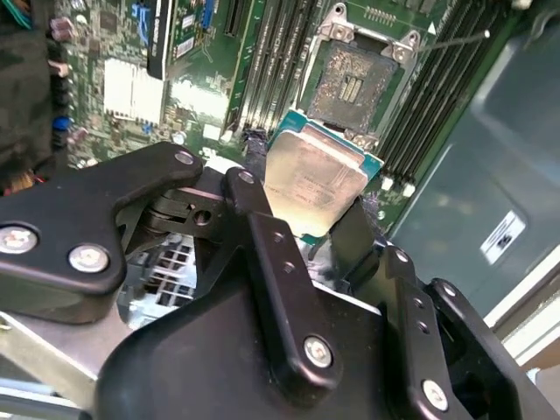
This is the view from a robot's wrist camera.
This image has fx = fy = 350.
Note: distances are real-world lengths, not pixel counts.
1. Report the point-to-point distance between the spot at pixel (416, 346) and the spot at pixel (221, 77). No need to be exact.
24 centimeters
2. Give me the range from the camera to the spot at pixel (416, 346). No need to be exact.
8 centimeters
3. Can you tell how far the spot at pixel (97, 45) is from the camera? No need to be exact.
25 centimeters
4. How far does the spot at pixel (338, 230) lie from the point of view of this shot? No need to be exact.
15 centimeters
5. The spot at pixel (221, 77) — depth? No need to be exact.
26 centimeters
